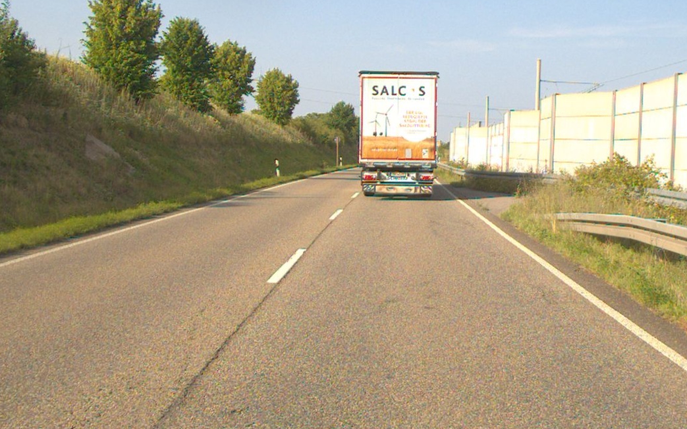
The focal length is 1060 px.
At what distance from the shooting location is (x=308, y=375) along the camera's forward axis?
7.41 m

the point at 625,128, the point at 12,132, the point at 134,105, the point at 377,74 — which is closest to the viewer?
the point at 12,132

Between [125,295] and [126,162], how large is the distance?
84.6 ft

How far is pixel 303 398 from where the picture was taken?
6730 mm

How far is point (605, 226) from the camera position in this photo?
16.2 meters

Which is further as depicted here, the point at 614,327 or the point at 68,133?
the point at 68,133

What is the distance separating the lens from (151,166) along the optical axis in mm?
39873

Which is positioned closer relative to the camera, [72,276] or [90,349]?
[90,349]

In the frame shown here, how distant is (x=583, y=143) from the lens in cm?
4707

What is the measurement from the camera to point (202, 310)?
10430 millimetres

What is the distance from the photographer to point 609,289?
39.9 ft

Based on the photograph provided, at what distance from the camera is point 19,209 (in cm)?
2365

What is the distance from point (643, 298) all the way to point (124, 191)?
24.0m

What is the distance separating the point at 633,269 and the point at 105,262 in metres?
6.98

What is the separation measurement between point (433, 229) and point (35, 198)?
32.1ft

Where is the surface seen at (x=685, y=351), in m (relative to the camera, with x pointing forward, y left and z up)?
(8.36, -2.71, -1.04)

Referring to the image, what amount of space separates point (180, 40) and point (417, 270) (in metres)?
56.4

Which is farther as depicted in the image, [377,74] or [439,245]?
[377,74]

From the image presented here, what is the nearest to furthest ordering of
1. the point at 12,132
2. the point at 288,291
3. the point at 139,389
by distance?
the point at 139,389 < the point at 288,291 < the point at 12,132

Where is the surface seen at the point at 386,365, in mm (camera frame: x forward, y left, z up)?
(7672, -313, -1028)

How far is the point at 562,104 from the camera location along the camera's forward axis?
48665mm

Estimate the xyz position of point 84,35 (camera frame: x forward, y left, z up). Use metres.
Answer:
(54.26, 13.04, 8.66)

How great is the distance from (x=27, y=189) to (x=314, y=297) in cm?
1599
